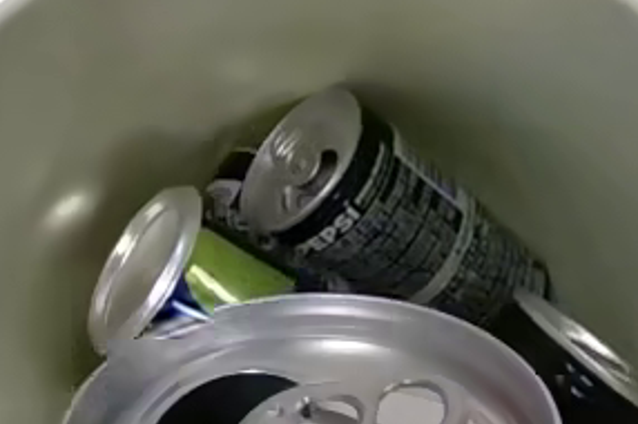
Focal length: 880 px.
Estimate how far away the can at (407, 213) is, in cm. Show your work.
Actual size: about 4.2 cm
Edge pixels: (348, 283), (441, 175)
Size in the image = sqrt((441 - 348)^2 + (283 - 175)^2) = 143 px
Depth = focal length * actual size / size in the image = 880 * 4.2 / 143 = 25.8 cm
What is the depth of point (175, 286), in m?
0.230
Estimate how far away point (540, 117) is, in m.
0.230
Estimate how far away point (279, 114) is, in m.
0.283
